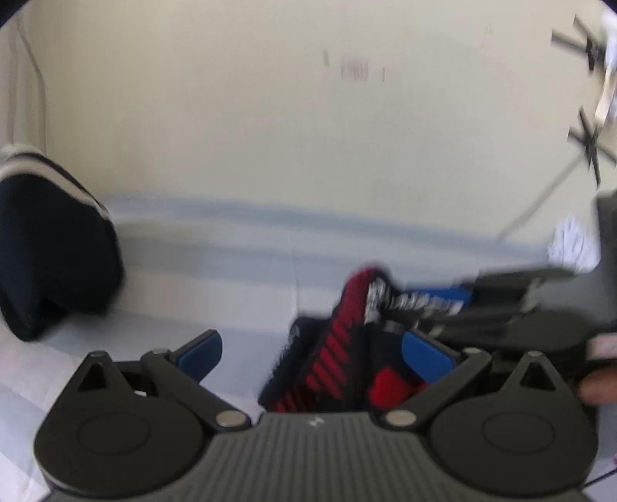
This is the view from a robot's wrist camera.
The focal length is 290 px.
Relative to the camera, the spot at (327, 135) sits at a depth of 36 cm.
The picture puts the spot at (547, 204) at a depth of 42 cm.
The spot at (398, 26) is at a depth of 26 cm.
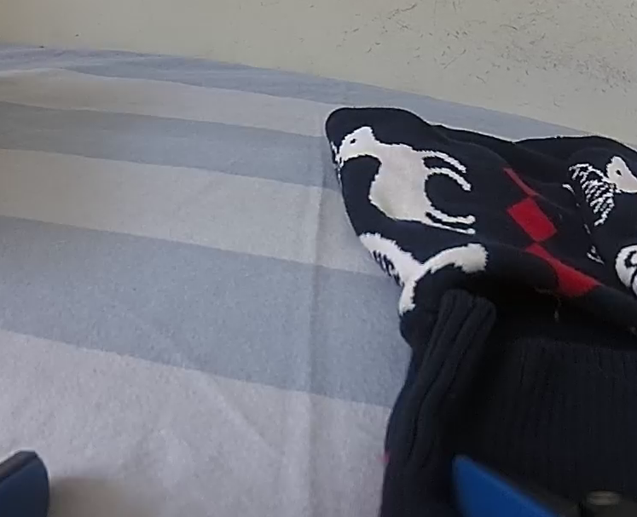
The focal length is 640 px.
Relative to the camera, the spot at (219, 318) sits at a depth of 20 cm.
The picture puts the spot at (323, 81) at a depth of 41 cm.
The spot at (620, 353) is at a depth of 18 cm.
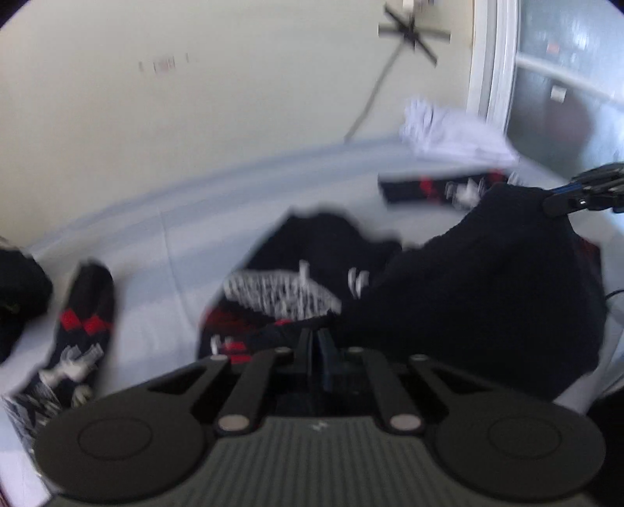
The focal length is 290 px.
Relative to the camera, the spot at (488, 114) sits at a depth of 65 cm.
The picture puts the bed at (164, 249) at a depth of 31 cm.
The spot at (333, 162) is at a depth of 46 cm.
